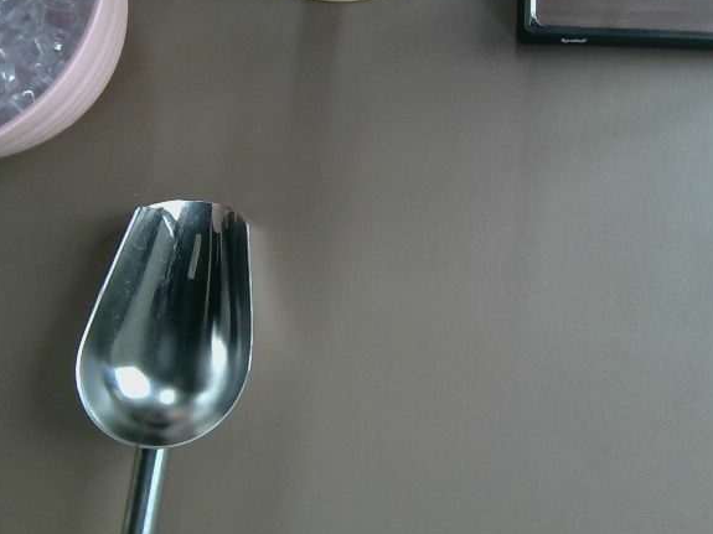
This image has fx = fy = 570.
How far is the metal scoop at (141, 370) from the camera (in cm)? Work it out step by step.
Real size ≈ 9.6 cm
Edges: (80, 346), (234, 406)
Size in the image = √((234 - 80)² + (406 - 346)²) = 165 px
Distance from the camera = focal length · real size / size in the image = 570 · 9.6 / 165 = 33.2 cm
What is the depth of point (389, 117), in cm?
37.6
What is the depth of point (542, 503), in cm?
36.5
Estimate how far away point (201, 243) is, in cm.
35.7
